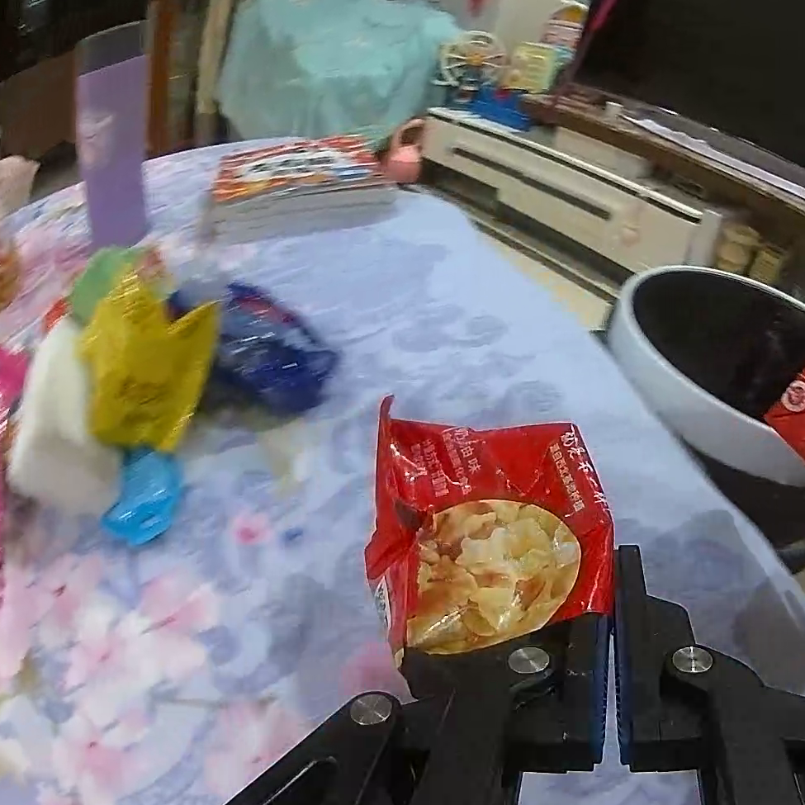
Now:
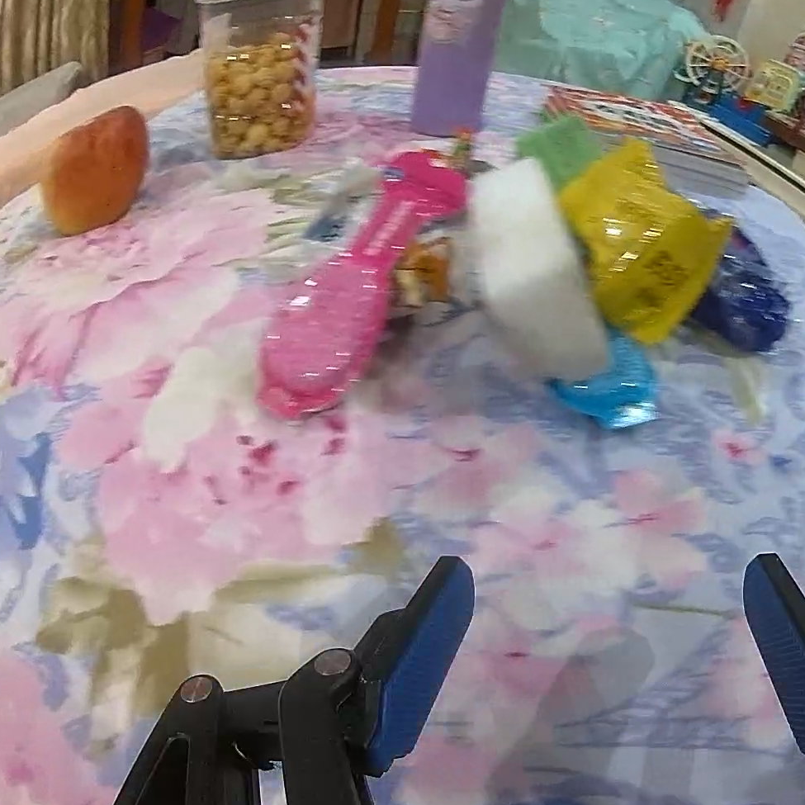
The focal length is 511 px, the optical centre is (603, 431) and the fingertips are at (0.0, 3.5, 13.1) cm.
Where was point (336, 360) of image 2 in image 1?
out of view
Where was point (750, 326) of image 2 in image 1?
[277, 393]
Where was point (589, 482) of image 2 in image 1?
[131, 595]
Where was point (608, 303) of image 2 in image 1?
[113, 434]
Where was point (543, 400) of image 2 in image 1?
[106, 528]
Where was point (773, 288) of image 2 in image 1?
[289, 346]
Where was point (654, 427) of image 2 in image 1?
[182, 529]
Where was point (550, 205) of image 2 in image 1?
[64, 360]
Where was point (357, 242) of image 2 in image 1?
out of view
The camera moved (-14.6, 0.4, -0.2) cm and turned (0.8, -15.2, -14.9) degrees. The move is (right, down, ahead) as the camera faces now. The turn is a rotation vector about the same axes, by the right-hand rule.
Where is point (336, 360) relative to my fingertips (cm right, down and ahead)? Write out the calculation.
Same point in image 1: out of view, so can't triangulate
Estimated depth ≈ 14.8 cm
Right of the camera ≈ -8.6 cm
Down from the camera ≈ -2.3 cm
Offset = (right, down, depth) − fingertips = (-8.6, -2.3, 14.8) − (0.0, 3.5, 13.1) = (-8.6, -5.8, 1.7) cm
If I closed now, would that point be between the fingertips? no
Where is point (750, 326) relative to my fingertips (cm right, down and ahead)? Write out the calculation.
Same point in image 1: (277, 393)
Lens distortion: too large to triangulate
Estimated depth ≈ 22.2 cm
Right of the camera ≈ 6.7 cm
Down from the camera ≈ -4.8 cm
Offset = (right, down, depth) − fingertips = (6.7, -4.8, 22.2) − (0.0, 3.5, 13.1) = (6.7, -8.3, 9.1) cm
If I closed now, would that point be between the fingertips? no
